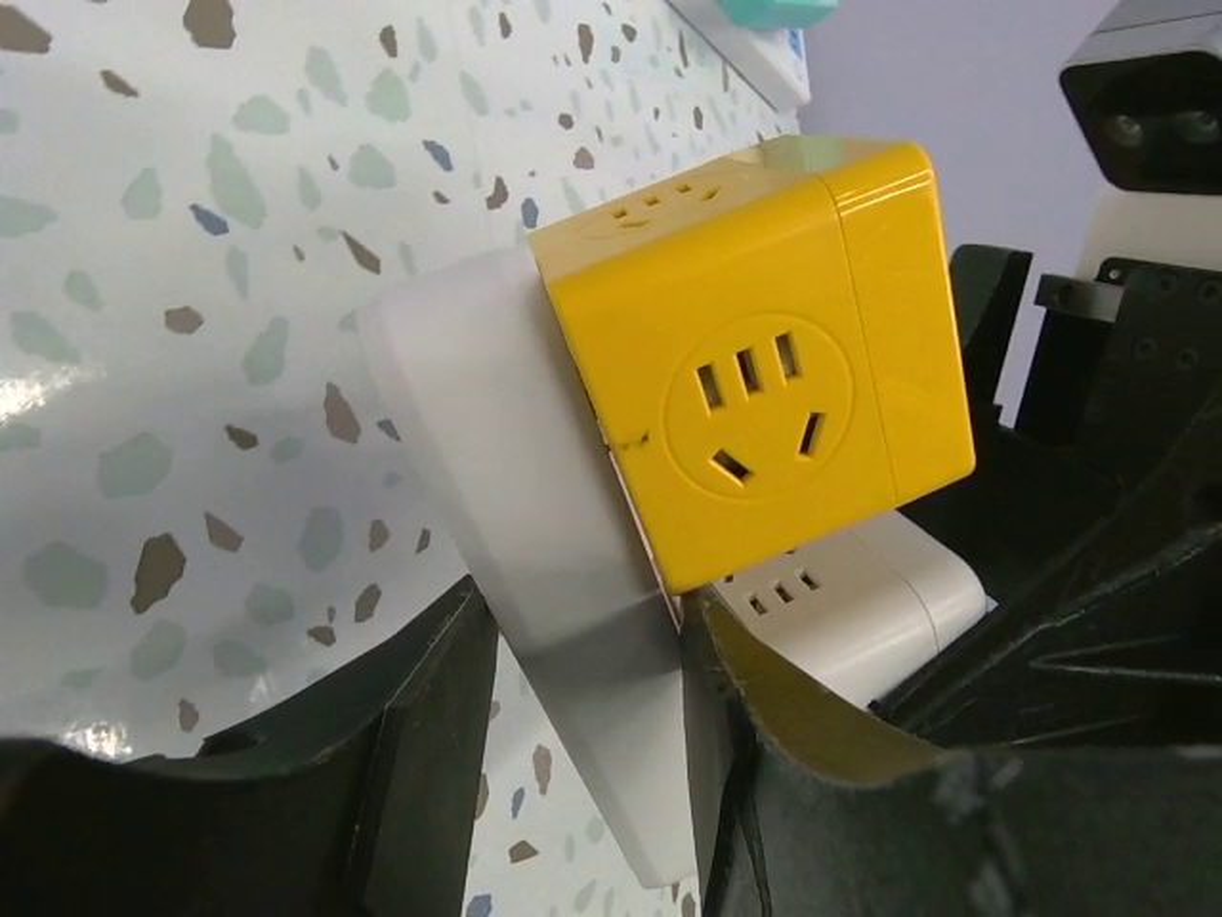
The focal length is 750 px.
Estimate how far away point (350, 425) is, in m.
0.247
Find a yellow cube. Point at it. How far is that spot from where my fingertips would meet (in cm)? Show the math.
Where the fingertips would meet: pixel (581, 588), depth ≈ 14.8 cm
Yellow cube: pixel (757, 314), depth ≈ 10.6 cm
Forward = object depth − fingertip depth = 10.6 − 14.8 = -4.2 cm
Right of the fingertips ≈ 2.7 cm
Down from the fingertips ≈ -4.6 cm
Straight-line distance = √(forward² + right² + down²) = √((-4.2)² + 2.7² + (-4.6)²) = 6.8 cm
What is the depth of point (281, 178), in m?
0.233
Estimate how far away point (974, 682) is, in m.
0.147
